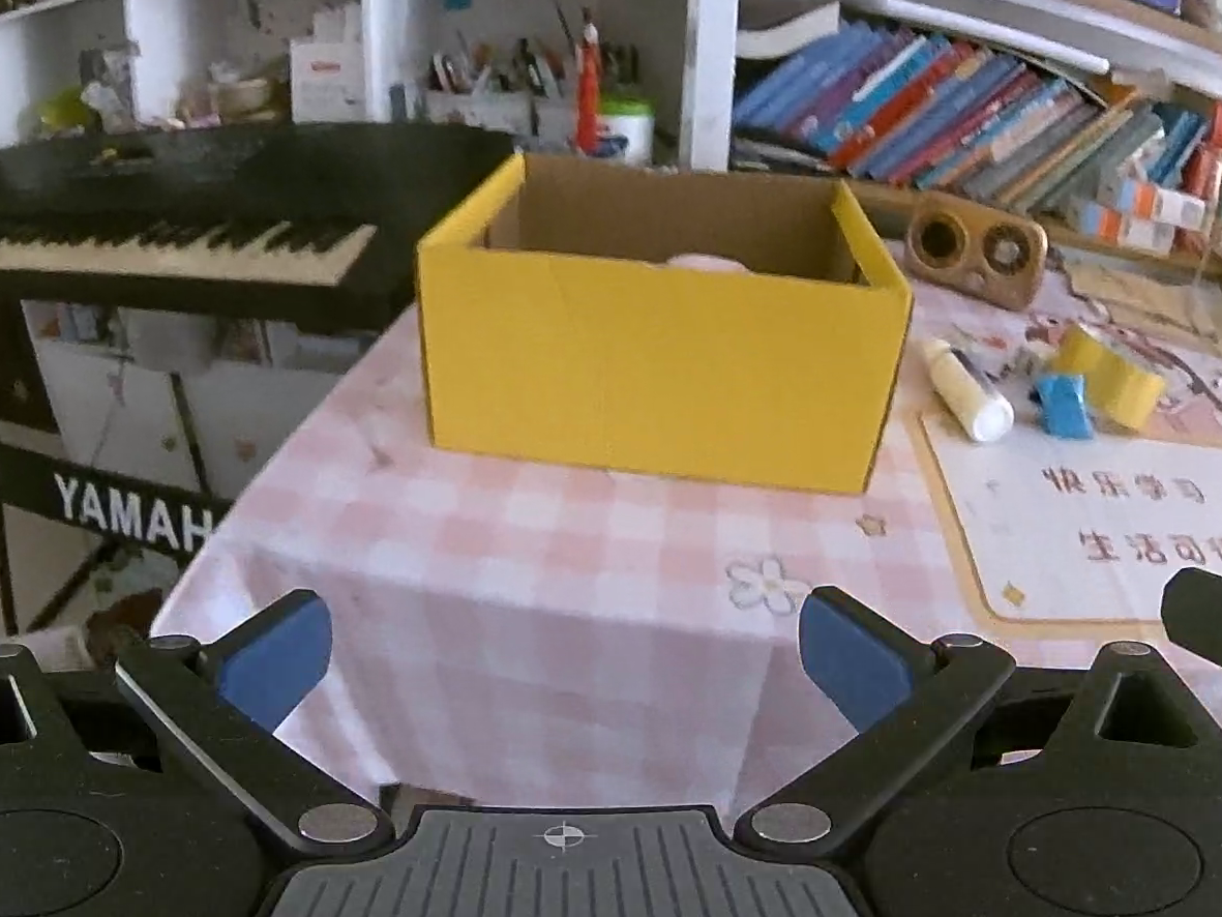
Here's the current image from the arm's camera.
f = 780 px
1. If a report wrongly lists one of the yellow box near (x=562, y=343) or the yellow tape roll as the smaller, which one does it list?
The yellow box.
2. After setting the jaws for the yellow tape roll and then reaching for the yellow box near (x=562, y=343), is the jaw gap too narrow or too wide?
Too narrow.
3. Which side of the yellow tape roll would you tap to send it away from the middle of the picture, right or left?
Left.
